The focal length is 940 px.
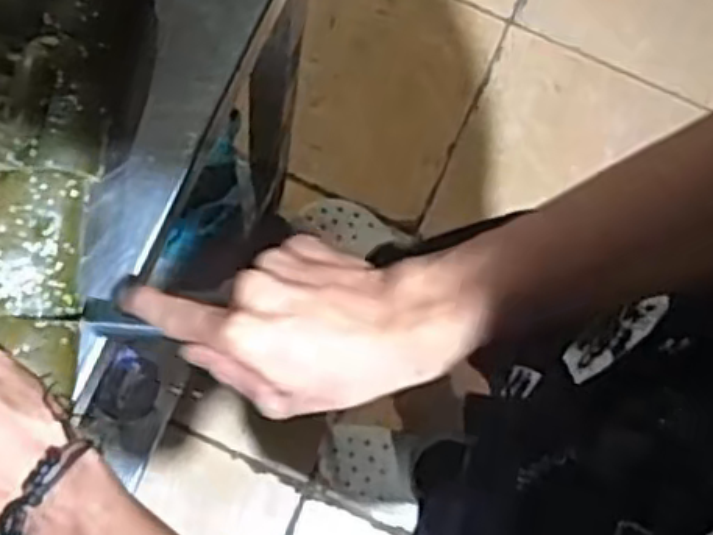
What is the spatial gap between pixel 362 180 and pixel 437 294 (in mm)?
1029

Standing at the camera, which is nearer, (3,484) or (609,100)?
(3,484)

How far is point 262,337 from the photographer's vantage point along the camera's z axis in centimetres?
45.2

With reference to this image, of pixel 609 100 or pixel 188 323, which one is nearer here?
pixel 188 323

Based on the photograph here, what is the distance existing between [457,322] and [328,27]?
114.8 centimetres

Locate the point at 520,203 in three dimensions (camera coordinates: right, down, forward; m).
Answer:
(0.255, -0.101, 1.477)

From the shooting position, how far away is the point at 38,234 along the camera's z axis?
1.601 feet

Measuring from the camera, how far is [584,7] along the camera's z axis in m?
1.600

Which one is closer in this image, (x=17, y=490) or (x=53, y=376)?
(x=17, y=490)

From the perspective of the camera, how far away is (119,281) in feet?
1.731

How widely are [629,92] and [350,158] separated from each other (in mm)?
494

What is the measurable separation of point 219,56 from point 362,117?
92.8 cm

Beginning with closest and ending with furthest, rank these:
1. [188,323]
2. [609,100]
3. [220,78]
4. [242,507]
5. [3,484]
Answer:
[3,484] → [188,323] → [220,78] → [242,507] → [609,100]

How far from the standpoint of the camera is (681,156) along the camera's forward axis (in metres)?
0.433

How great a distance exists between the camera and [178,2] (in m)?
0.569

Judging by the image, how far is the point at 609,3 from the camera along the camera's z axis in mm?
1613

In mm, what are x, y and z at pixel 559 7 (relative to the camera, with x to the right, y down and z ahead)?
(346, -445, 1592)

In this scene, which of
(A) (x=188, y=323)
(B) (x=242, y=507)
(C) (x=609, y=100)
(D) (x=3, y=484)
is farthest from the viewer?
(C) (x=609, y=100)

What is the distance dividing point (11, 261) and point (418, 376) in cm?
21.9

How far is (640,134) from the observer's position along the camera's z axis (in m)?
1.571

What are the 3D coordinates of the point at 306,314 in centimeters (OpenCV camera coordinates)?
(-2.4, 2.2, 45.4)

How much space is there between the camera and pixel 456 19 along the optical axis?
5.100ft

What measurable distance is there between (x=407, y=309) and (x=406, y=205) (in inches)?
40.42
